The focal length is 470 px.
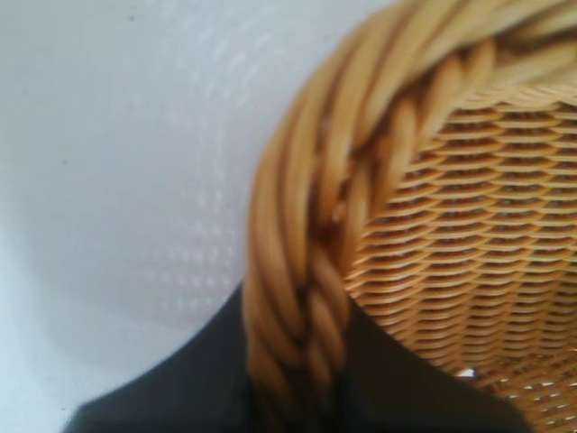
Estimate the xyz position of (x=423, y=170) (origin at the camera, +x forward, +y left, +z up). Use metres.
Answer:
(0.164, -0.045, 0.012)

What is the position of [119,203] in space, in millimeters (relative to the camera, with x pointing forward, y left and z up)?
(153, 57, 0)

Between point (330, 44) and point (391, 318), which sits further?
point (391, 318)

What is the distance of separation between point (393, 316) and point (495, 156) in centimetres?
7.3

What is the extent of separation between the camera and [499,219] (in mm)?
185

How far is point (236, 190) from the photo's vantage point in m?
0.162

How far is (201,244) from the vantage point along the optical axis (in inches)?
6.57

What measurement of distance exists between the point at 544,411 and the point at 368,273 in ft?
0.337

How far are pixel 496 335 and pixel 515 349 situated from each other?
14 mm

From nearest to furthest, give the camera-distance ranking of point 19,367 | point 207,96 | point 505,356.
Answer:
point 207,96 < point 19,367 < point 505,356

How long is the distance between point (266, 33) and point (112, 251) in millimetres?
88

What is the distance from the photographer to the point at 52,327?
0.164 metres

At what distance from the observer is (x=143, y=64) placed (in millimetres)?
138

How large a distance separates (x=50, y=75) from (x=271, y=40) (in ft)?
0.213

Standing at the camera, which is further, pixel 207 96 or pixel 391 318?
pixel 391 318

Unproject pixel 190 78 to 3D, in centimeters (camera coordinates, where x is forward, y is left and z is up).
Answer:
(14.3, 3.2, 3.8)

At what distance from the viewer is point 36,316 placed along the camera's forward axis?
0.161 metres

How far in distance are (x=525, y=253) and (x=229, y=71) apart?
0.139 metres

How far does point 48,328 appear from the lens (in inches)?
6.46

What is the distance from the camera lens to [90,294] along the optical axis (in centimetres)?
16.3

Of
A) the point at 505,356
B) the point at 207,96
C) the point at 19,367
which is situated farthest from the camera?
the point at 505,356

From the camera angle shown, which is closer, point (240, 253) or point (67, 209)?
point (67, 209)

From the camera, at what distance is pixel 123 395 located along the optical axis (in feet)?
0.203
